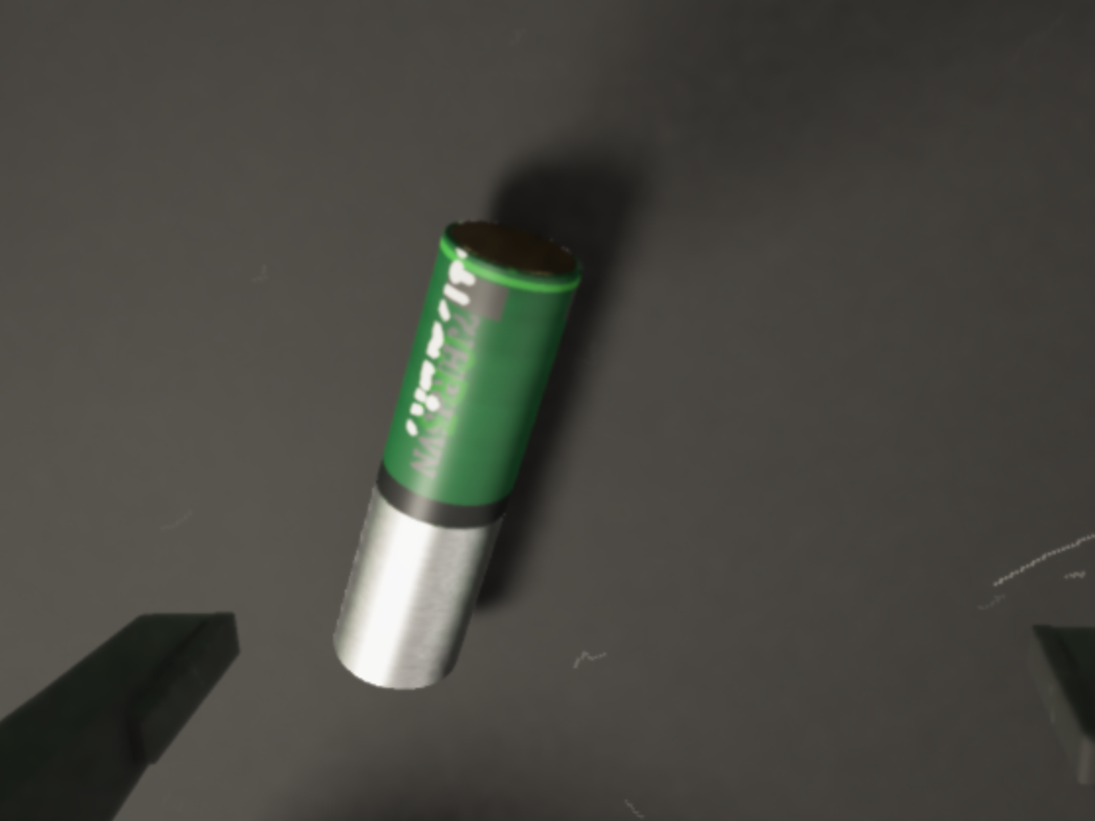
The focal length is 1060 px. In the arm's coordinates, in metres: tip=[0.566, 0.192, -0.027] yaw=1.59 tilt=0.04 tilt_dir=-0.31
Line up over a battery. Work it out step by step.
Battery: at (453, 449)
Where the gripper would land: (668, 411)
Gap right in the image ≈ -0.027 m
Gap up in the image ≈ 0.002 m
Image right, in the arm's axes = (cos(yaw), sin(yaw)) = (cos(1.59), sin(1.59)) = (-0.019, 1.000)
Image up, in the arm's axes = (-sin(yaw), cos(yaw)) = (-1.000, -0.019)
Move = gap right * image right + gap up * image up = -0.027 * (-0.019, 1.000) + 0.002 * (-1.000, -0.019) = (-0.001, -0.027) m
New position = tip + move = (0.566, 0.192) + (-0.001, -0.027) = (0.565, 0.165) m
Length of the move = sqrt((-0.001)^2 + (-0.027)^2) = 0.027 m
Lined up before moving (within 0.02 m)? 0.027 >= 0.02, so no
